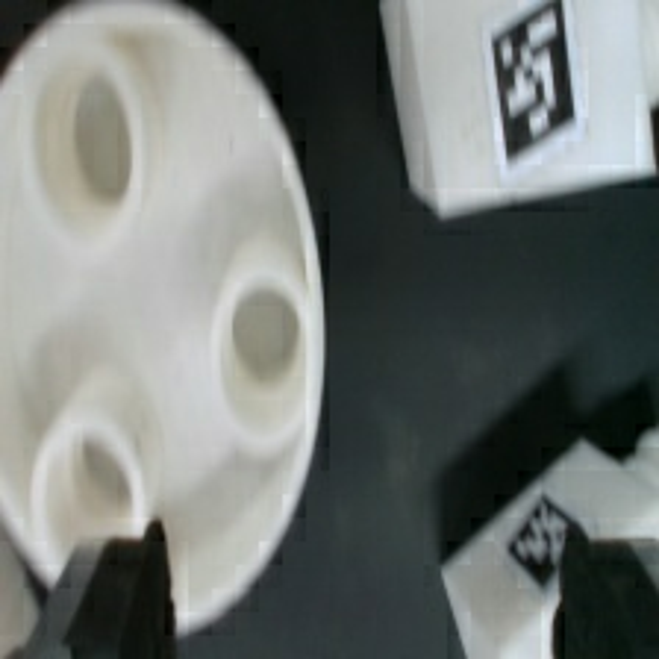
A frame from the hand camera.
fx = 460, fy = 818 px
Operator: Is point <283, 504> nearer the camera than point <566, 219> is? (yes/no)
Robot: Yes.
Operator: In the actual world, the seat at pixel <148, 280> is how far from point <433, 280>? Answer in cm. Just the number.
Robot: 9.8
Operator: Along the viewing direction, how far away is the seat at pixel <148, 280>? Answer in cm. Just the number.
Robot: 15.0
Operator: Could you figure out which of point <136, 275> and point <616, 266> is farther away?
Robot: point <616, 266>
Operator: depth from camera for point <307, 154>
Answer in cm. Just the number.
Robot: 16.0
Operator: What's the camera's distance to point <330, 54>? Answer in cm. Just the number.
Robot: 15.6
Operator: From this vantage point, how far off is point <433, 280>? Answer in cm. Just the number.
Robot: 17.0
